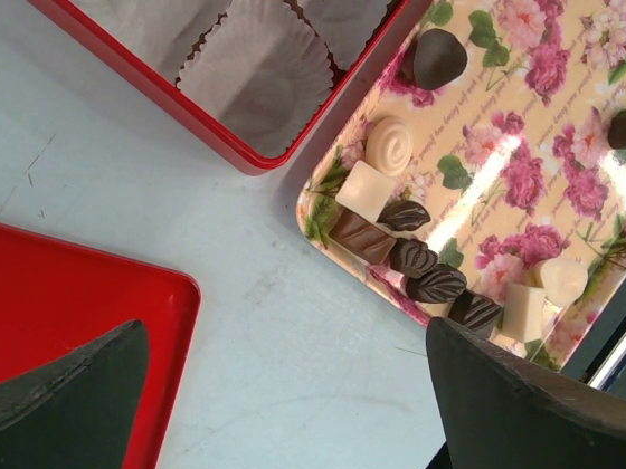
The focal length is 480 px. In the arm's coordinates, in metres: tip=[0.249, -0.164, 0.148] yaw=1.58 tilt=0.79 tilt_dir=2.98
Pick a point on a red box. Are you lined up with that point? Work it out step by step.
Red box: at (108, 47)
Where the gripper would land if lowered vertically: (247, 273)
Error right in the image ~ -0.063 m
Error up in the image ~ 0.108 m
Image right, in the arm's axes = (cos(yaw), sin(yaw)) = (cos(1.58), sin(1.58)) = (-0.009, 1.000)
Image up, in the arm's axes = (-sin(yaw), cos(yaw)) = (-1.000, -0.009)
Move = error right * image right + error up * image up = -0.063 * (-0.009, 1.000) + 0.108 * (-1.000, -0.009) = (-0.107, -0.064) m
Goal = tip + move = (0.249, -0.164) + (-0.107, -0.064) = (0.142, -0.228) m
Length of the move = sqrt((-0.107)**2 + (-0.064)**2) = 0.125 m
Lined up (within 0.02 m)? 0.125 >= 0.02, so no
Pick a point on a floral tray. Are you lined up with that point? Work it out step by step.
Floral tray: at (533, 195)
Where the gripper would land if lowered vertically: (247, 273)
Error right in the image ~ 0.187 m
Error up in the image ~ 0.046 m
Image right, in the arm's axes = (cos(yaw), sin(yaw)) = (cos(1.58), sin(1.58)) = (-0.009, 1.000)
Image up, in the arm's axes = (-sin(yaw), cos(yaw)) = (-1.000, -0.009)
Move = error right * image right + error up * image up = 0.187 * (-0.009, 1.000) + 0.046 * (-1.000, -0.009) = (-0.048, 0.187) m
Goal = tip + move = (0.249, -0.164) + (-0.048, 0.187) = (0.201, 0.023) m
Length of the move = sqrt((-0.048)**2 + 0.187**2) = 0.193 m
Lined up (within 0.02 m)? 0.193 >= 0.02, so no
